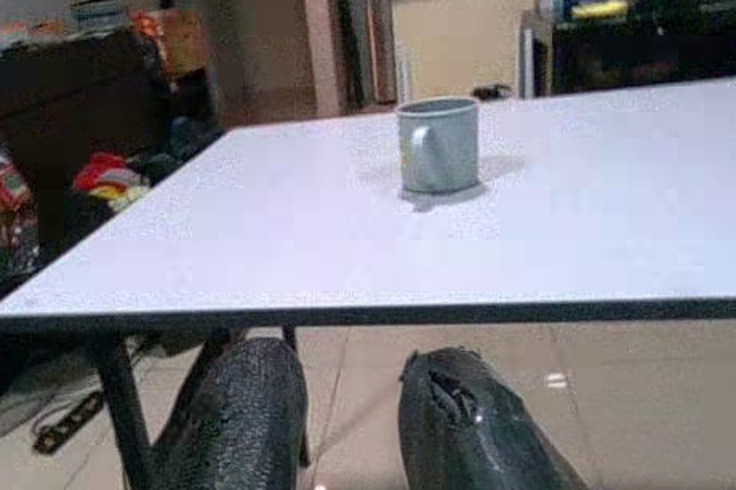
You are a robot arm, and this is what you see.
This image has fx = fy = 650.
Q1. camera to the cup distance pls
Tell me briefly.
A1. The cup is at a depth of 60.5 centimeters.

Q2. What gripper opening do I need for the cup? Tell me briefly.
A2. A grasp on the cup requires a jaw opening of about 7.6 centimeters.

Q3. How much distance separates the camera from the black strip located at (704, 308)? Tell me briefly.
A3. Looking through the camera, the black strip located at (704, 308) is about 40.9 centimeters away.

